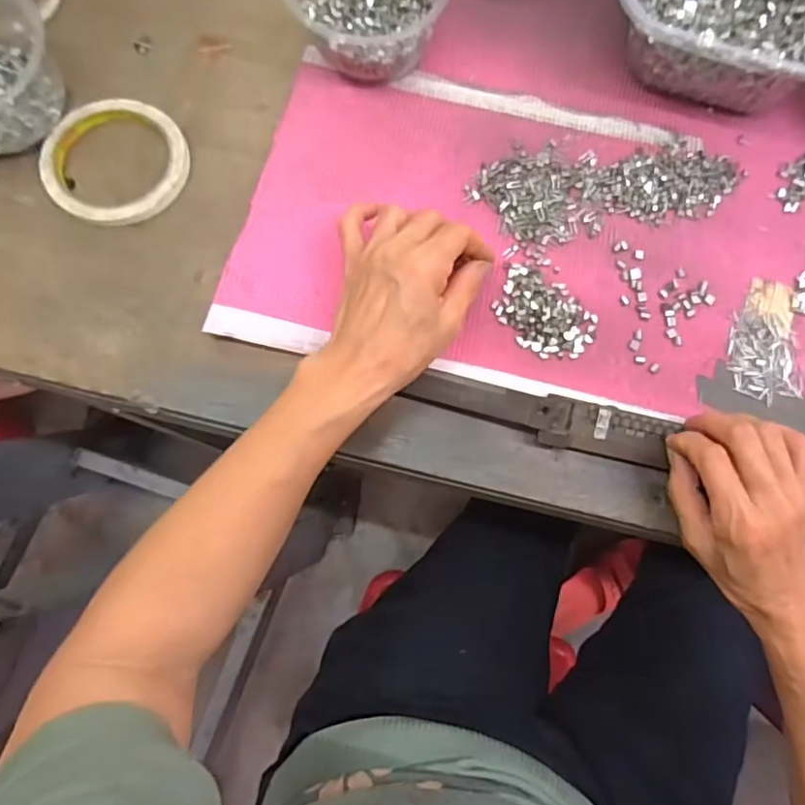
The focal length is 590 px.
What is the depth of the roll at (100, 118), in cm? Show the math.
Endpoints: (38, 161), (191, 161)
Actual size ≈ 11.0 cm
Size in the image = 191 − 38 = 153 px
Distance = focal length × actual size / size in the image = 590 × 11.0 / 153 = 42.4 cm
